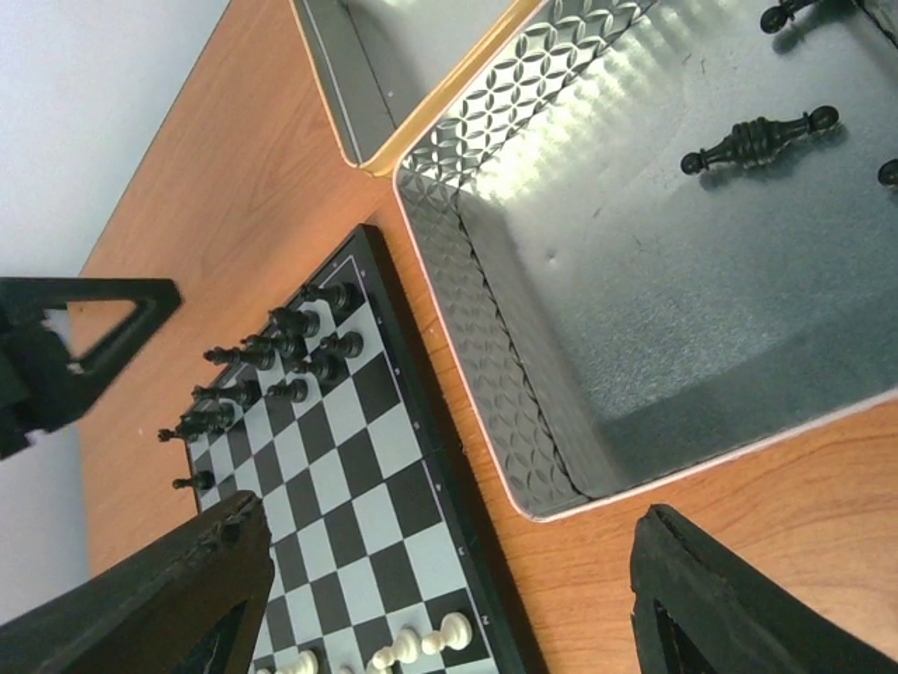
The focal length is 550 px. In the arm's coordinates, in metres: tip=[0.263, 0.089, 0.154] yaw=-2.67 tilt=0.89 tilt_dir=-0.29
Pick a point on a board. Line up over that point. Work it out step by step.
Board: at (385, 546)
Where the gripper would land: (717, 444)
Error right in the image ≈ -0.167 m
Error up in the image ≈ -0.065 m
Image right, in the arm's axes = (cos(yaw), sin(yaw)) = (cos(-2.67), sin(-2.67)) = (-0.891, -0.454)
Image up, in the arm's axes = (-sin(yaw), cos(yaw)) = (0.454, -0.891)
Move = error right × image right + error up × image up = -0.167 × (-0.891, -0.454) + (-0.065) × (0.454, -0.891) = (0.119, 0.134) m
Goal = tip + move = (0.263, 0.089) + (0.119, 0.134) = (0.382, 0.223) m
Length of the move = √(0.119² + 0.134²) = 0.179 m
Lined up to begin with (within 0.02 m)? 0.179 ≥ 0.02, so no
